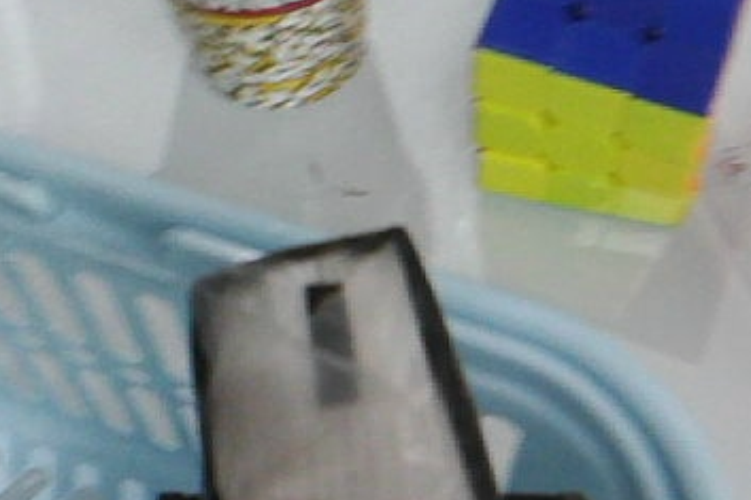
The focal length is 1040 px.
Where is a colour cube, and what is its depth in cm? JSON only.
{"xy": [609, 28], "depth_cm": 38.9}
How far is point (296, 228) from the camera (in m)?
0.249
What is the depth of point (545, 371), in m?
0.233
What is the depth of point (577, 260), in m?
0.450
